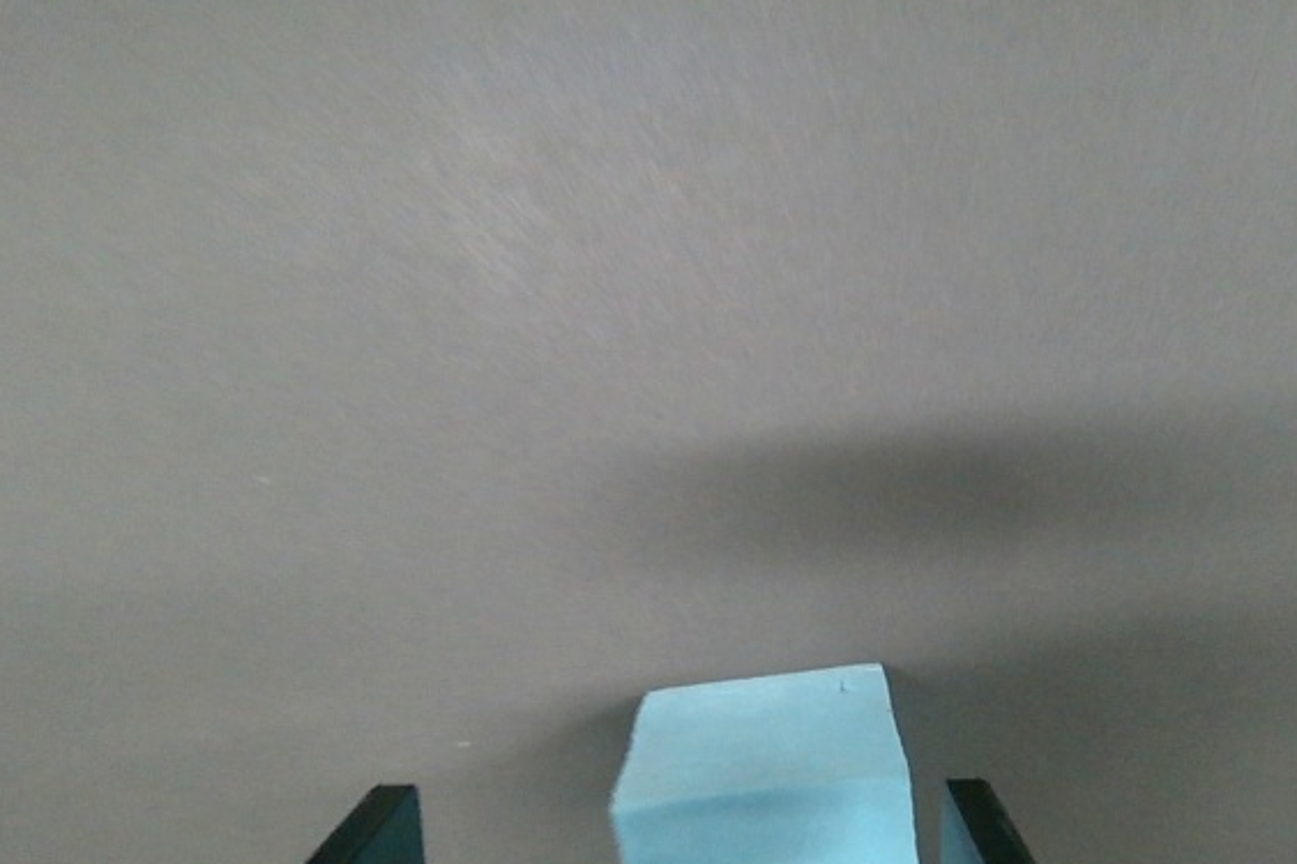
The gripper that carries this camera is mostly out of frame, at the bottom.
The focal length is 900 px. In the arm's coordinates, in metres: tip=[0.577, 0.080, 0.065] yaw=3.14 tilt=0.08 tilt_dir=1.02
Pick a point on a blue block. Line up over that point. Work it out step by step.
Blue block: pixel (772, 862)
Where the gripper would land: (690, 818)
Offset right in the picture ≈ 0.016 m
Offset up in the picture ≈ -0.009 m
Picture right, in the arm's axes = (cos(yaw), sin(yaw)) = (cos(3.14), sin(3.14)) = (-1.000, 0.002)
Picture up, in the arm's axes = (-sin(yaw), cos(yaw)) = (-0.002, -1.000)
Move = offset right × picture right + offset up × picture up = 0.016 × (-1.000, 0.002) + (-0.009) × (-0.002, -1.000) = (-0.016, 0.009) m
Target = tip + move = (0.577, 0.080) + (-0.016, 0.009) = (0.561, 0.089) m
Distance to move = √((-0.016)² + 0.009²) = 0.018 m
Lined up to begin with (within 0.02 m)? 0.018 < 0.02, so yes
